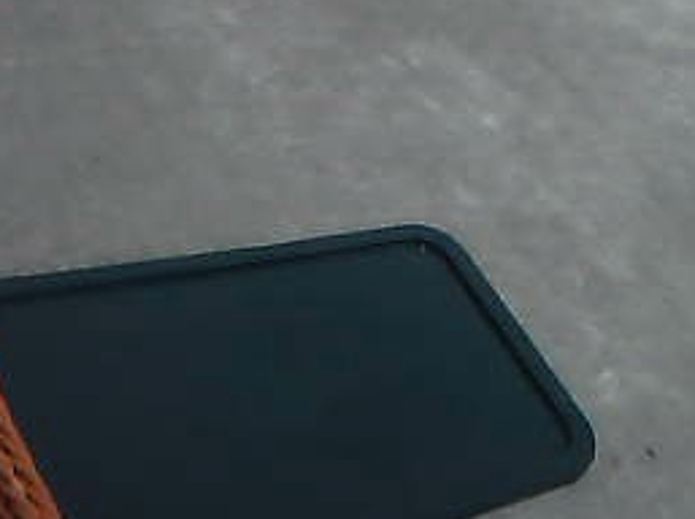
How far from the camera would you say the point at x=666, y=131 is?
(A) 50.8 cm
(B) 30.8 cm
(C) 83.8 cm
C

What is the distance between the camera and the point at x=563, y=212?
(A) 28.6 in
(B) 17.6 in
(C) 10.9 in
A

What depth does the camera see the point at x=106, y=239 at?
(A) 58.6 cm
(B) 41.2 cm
A

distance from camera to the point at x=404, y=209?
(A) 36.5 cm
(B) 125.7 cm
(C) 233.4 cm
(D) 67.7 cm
D

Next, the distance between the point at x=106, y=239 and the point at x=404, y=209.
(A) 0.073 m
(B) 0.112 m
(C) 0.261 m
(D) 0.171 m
D

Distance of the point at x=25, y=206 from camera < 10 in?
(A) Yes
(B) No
B

